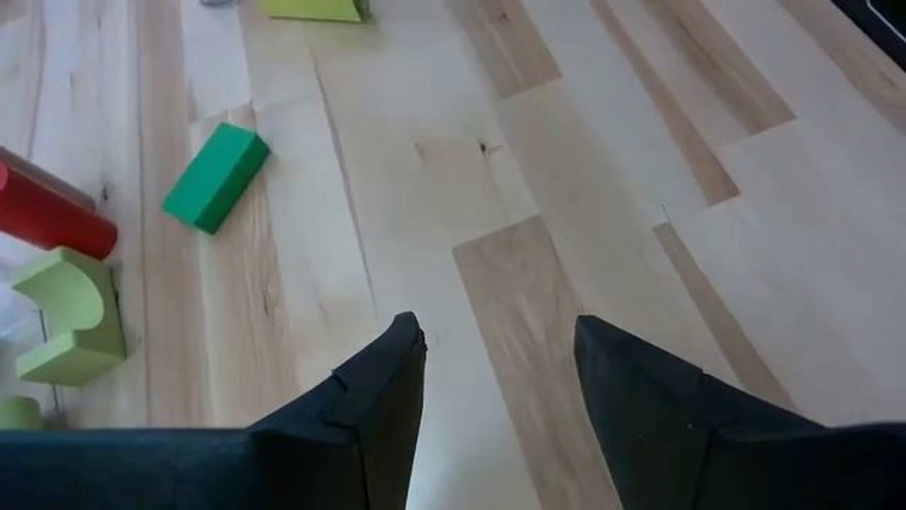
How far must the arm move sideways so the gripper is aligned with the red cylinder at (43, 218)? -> Left by 21.9 cm
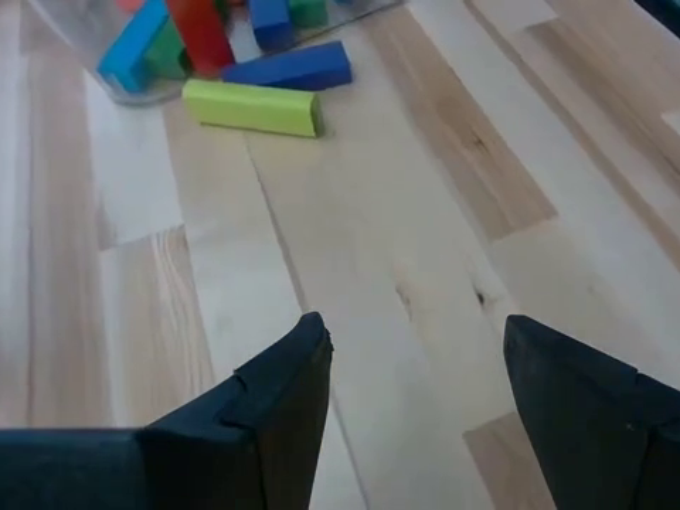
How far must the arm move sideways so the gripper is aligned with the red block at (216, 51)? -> Left by 10.9 cm
